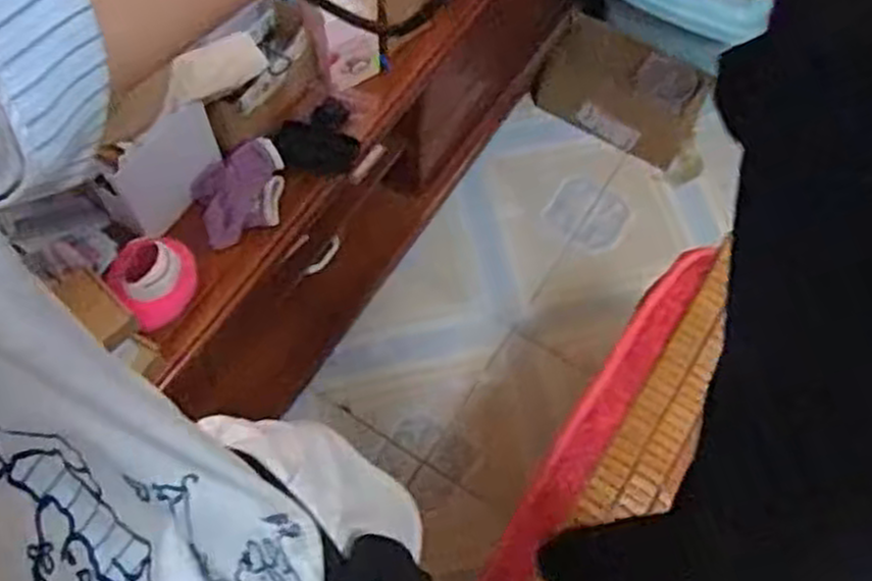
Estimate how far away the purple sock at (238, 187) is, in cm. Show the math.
Endpoints: (193, 198), (281, 157)
True size: about 11.5 cm
Apparent size = sqrt((281 - 193)^2 + (198 - 157)^2) = 97 px
Focal length: about 810 px
Depth = focal length * true size / apparent size = 810 * 11.5 / 97 = 96.0 cm
